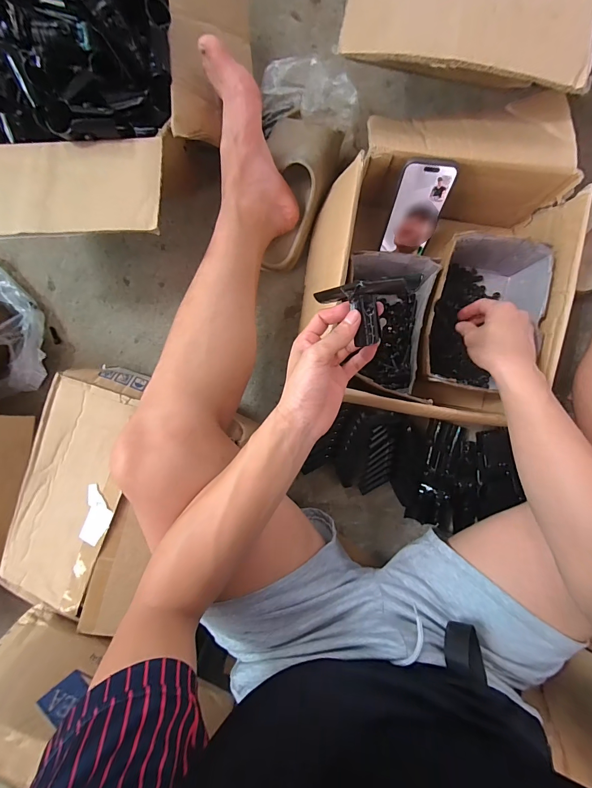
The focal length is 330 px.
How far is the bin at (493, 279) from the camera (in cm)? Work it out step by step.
Edges: (506, 236), (470, 387)
Actual span ≈ 23.4 cm
Apparent span = √((506 - 470)² + (387 - 236)²) = 155 px
Depth = focal length × actual span / apparent span = 330 × 23.4 / 155 = 49.8 cm
